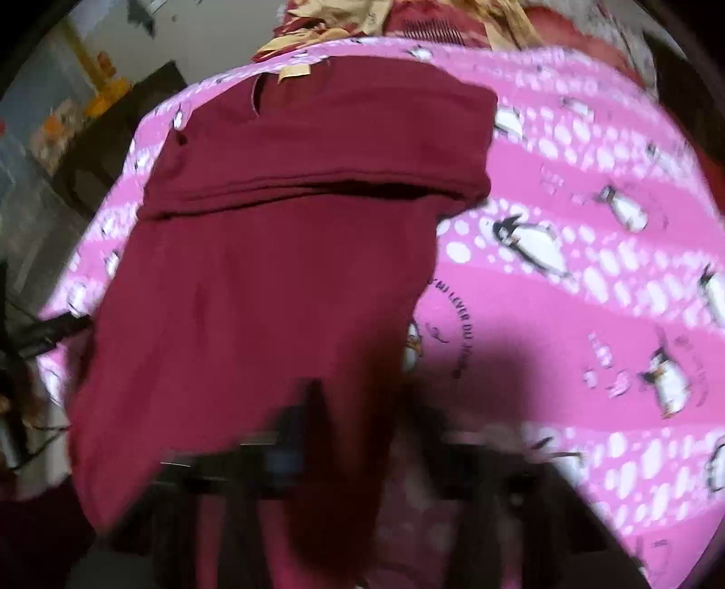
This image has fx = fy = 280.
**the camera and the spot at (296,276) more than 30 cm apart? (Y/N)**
N

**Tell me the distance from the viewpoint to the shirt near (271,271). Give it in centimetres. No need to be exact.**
The depth is 18 cm.

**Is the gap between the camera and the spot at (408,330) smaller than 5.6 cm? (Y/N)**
N

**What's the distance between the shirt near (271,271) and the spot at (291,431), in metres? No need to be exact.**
I get 0.12 m.

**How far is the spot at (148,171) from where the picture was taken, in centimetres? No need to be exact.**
It's about 33 cm away.

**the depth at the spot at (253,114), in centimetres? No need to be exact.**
Looks like 25 cm.

